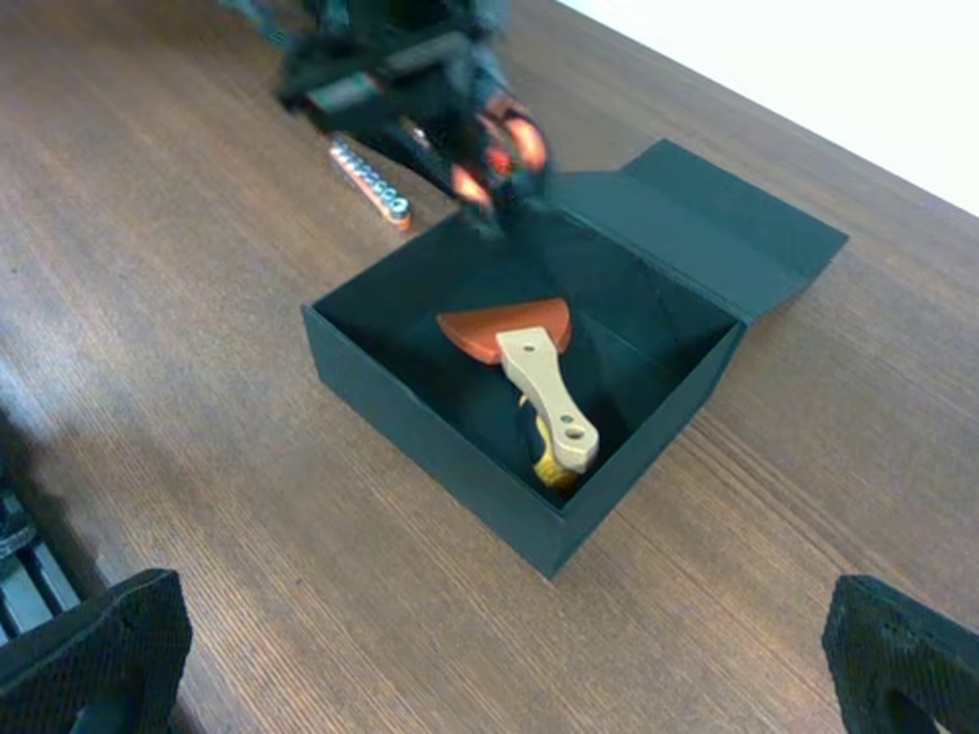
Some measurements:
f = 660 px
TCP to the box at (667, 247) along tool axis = 389 mm
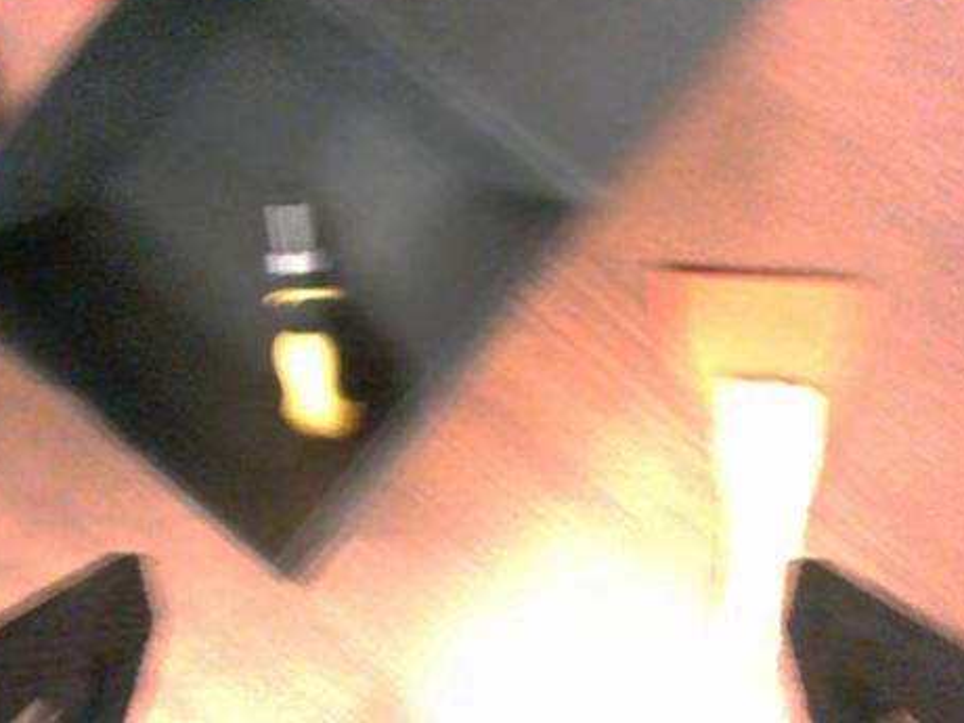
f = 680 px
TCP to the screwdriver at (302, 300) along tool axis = 240 mm
